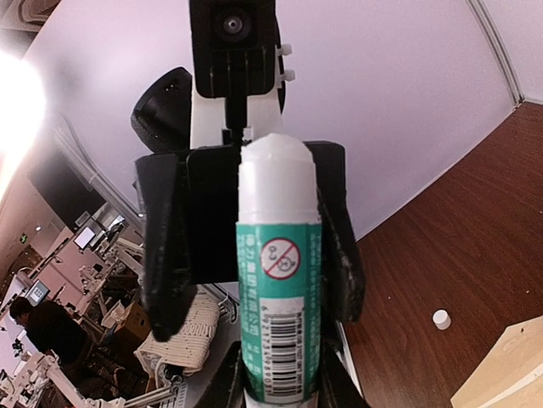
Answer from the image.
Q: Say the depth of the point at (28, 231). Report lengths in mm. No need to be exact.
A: 3062
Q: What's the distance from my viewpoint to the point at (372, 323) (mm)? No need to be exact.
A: 457
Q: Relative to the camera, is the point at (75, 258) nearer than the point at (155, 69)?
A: no
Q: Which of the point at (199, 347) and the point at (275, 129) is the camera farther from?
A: point at (199, 347)
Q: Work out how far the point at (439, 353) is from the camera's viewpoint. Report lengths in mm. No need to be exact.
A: 328
